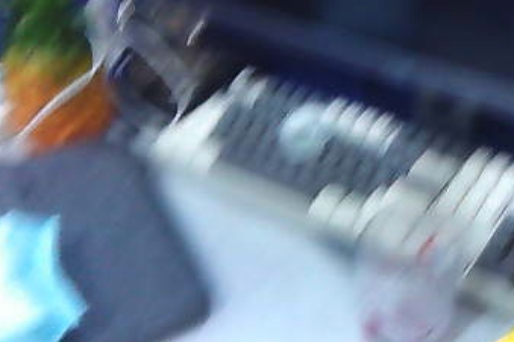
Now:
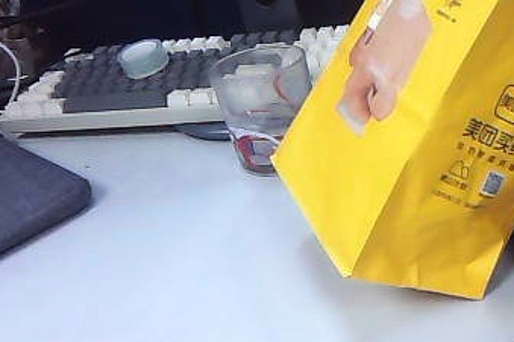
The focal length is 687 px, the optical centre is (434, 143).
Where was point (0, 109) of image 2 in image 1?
[153, 136]
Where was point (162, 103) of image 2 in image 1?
[305, 206]
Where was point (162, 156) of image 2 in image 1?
[288, 266]
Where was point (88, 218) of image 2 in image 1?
[197, 339]
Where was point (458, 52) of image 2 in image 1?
out of view
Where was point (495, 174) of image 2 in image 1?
out of view
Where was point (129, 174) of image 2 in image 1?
[251, 283]
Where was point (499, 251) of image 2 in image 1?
out of view
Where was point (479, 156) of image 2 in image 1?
out of view
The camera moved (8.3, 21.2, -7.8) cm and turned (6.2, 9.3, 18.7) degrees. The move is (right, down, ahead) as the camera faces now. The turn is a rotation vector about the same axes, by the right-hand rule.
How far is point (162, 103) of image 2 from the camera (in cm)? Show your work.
Match in image 1: (305, 206)
Lens distortion: small
With the camera's turn undone = (305, 206) rotated by (-6.2, -9.3, -18.7) degrees = (225, 345)
Parallax in y = 345 − 103 = 242 px
Pixels from centre = 345 − 143 = 202 px
Depth = (focal length × move down − pixels from centre × move ahead) ÷ parallax = (687 × 21.2 − 202 × (-7.8)) ÷ 242 = (14564.4 − (-1575.6)) ÷ 242 = 16140 ÷ 242 = 66.7 cm
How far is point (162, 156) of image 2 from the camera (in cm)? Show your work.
Match in image 1: (288, 266)
Lens distortion: small
With the camera's turn undone = (288, 266) rotated by (-6.2, -9.3, -18.7) degrees = (226, 414)
Parallax in y = 414 − 156 = 258 px
Pixels from centre = 414 − 143 = 271 px
Depth = (focal length × move down − pixels from centre × move ahead) ÷ parallax = (687 × 21.2 − 271 × (-7.8)) ÷ 258 = (14564.4 − (-2113.8)) ÷ 258 = 16678.2 ÷ 258 = 64.6 cm
